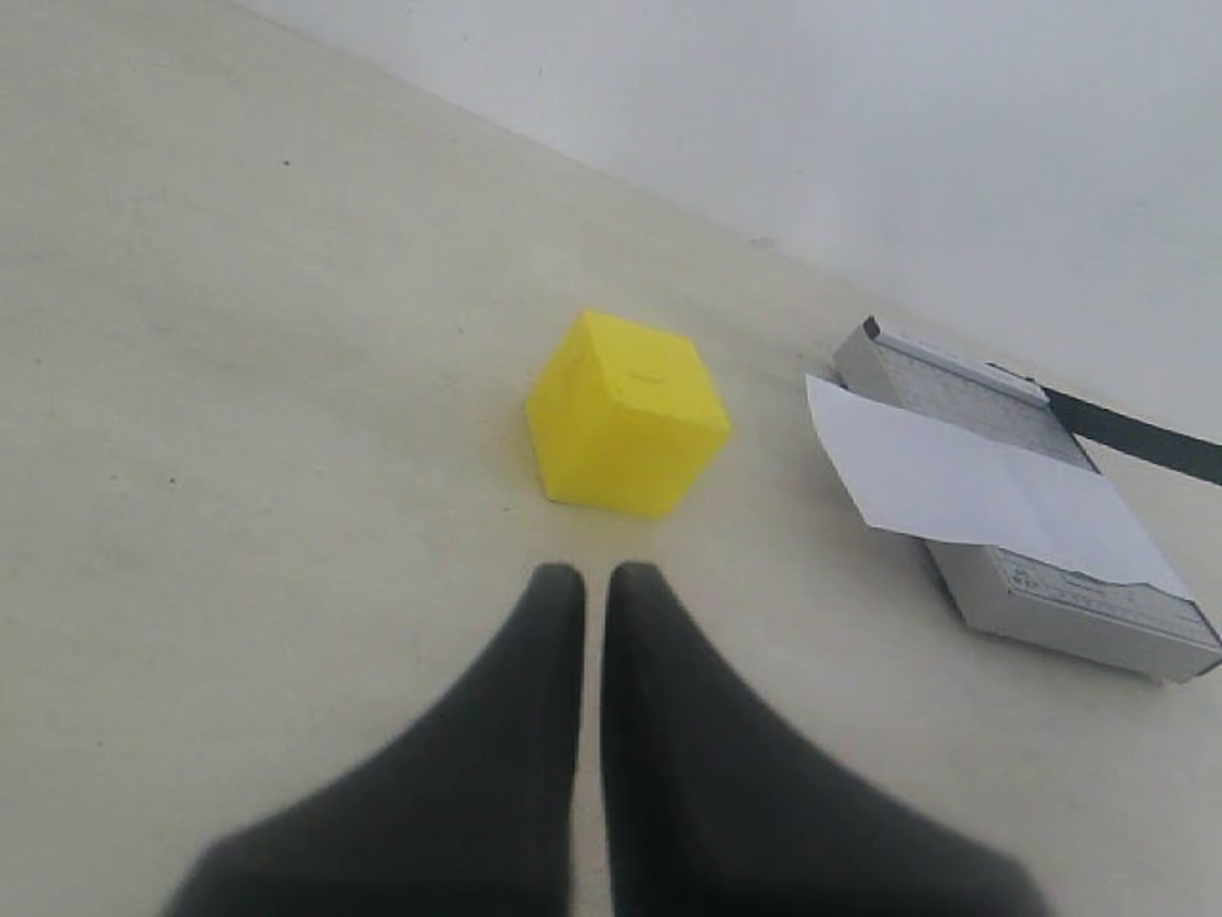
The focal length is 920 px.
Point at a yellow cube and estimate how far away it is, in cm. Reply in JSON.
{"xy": [625, 415], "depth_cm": 36.6}
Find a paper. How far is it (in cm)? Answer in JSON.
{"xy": [927, 478], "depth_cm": 50.2}
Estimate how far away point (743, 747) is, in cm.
7.4
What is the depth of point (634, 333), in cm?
40.9
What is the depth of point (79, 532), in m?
0.283
